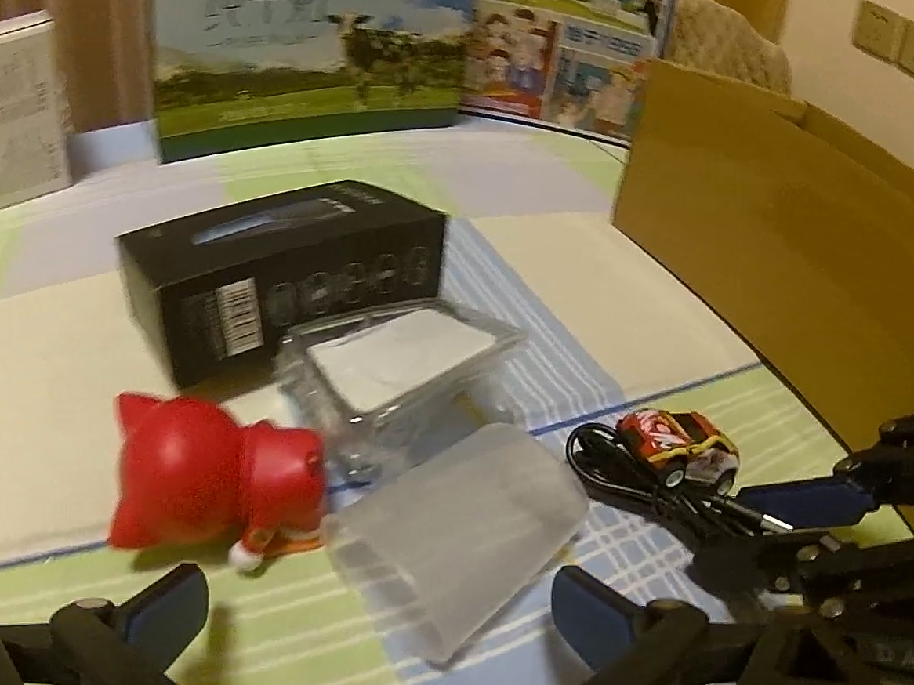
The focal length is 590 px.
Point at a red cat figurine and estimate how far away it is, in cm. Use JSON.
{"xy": [199, 475], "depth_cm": 16.6}
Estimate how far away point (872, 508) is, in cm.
14.3
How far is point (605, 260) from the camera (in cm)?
34.6
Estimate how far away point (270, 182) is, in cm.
38.1
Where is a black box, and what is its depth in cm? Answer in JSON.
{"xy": [221, 280], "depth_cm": 20.4}
